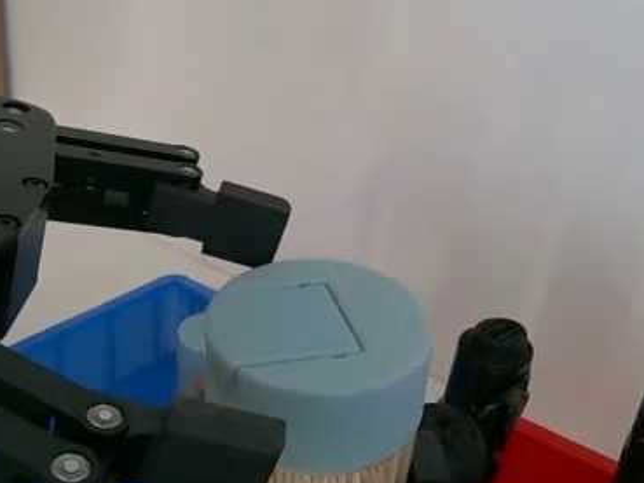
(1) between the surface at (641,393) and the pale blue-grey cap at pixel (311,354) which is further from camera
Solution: surface at (641,393)
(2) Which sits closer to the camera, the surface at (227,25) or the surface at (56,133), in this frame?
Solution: surface at (56,133)
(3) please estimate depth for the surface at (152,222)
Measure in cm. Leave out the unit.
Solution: 17.6
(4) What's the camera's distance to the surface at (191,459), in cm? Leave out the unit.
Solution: 10.4
